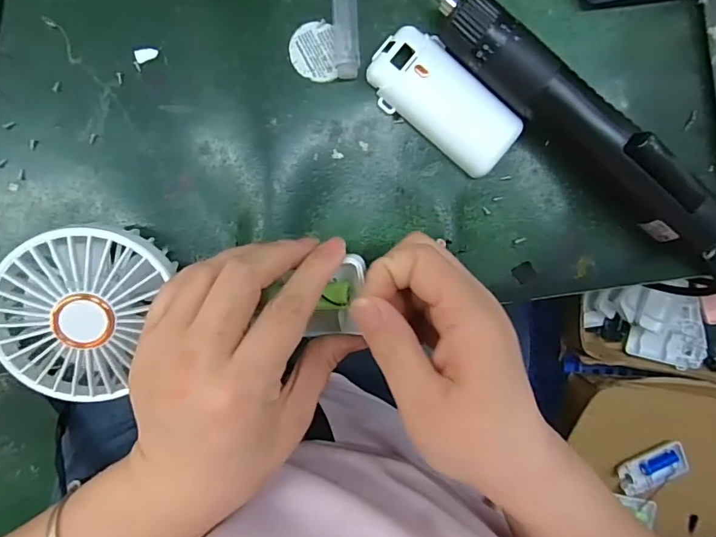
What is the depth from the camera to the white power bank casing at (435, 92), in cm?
28.0
